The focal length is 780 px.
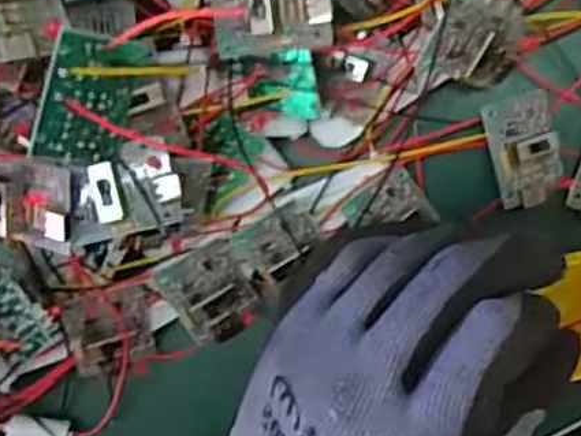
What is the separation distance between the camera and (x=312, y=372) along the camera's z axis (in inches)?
8.47

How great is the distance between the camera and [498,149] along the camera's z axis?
24.9cm

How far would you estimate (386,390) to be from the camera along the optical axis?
203 mm

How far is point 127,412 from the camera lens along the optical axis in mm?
300

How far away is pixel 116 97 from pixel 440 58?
0.313 feet

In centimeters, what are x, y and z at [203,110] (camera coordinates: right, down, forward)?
(-2.6, -3.4, 24.8)

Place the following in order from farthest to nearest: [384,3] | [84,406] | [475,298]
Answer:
[84,406] → [384,3] → [475,298]

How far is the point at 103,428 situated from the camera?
295mm

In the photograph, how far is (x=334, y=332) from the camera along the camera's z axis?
0.713 feet

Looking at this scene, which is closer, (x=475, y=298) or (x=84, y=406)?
(x=475, y=298)

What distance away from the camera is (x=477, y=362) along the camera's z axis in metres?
0.19

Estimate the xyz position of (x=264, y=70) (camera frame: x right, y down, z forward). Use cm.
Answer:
(-0.7, -4.6, 24.3)

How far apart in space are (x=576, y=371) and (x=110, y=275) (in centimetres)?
15.4

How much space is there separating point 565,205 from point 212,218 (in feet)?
0.39

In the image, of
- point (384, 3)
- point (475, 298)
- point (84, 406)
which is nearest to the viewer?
point (475, 298)

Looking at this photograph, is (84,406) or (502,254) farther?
(84,406)

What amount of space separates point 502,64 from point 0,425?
210 mm

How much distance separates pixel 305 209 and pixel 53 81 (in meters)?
0.09

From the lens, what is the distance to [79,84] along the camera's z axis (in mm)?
210

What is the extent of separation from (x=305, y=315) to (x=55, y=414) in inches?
4.64

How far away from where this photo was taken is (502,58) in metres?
0.24

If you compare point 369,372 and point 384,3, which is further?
point 384,3

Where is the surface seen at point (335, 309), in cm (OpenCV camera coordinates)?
(1.3, 2.6, 22.3)
